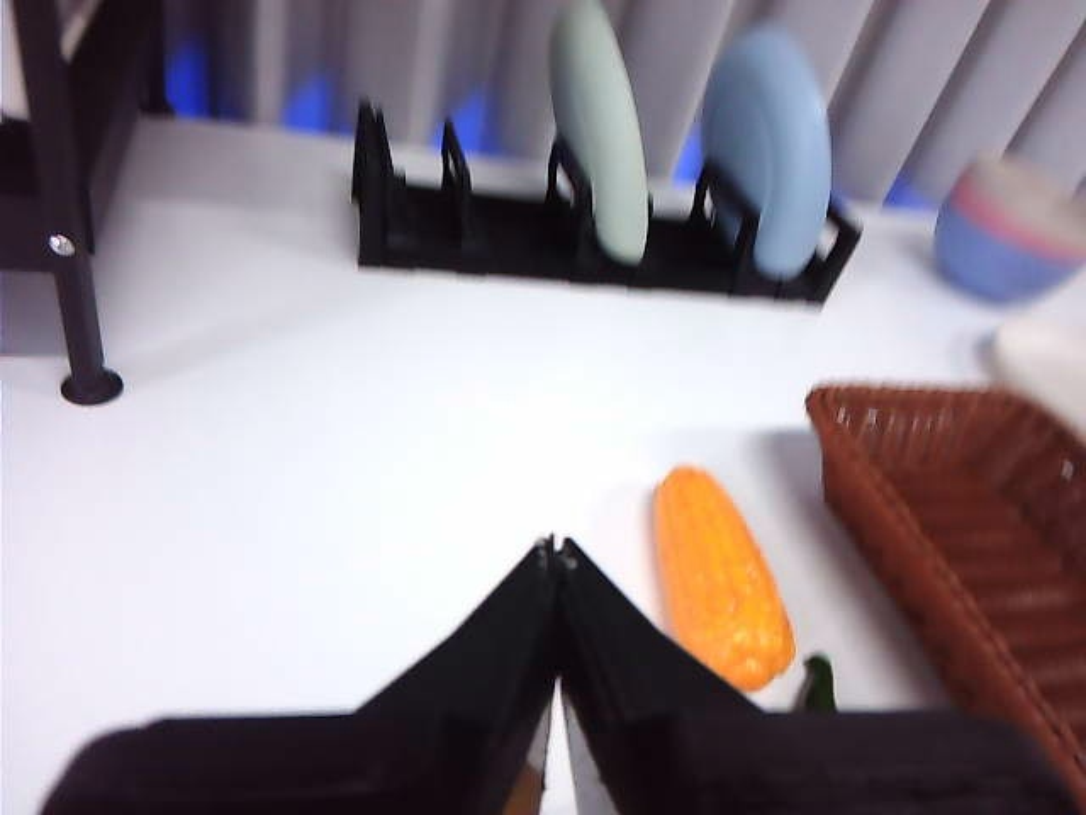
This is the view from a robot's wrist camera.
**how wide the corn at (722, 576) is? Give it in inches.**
Best guess: 2.2 inches.

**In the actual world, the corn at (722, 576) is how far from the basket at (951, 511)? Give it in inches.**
Just about 8.4 inches.

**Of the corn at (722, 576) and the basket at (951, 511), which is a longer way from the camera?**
My answer is the basket.

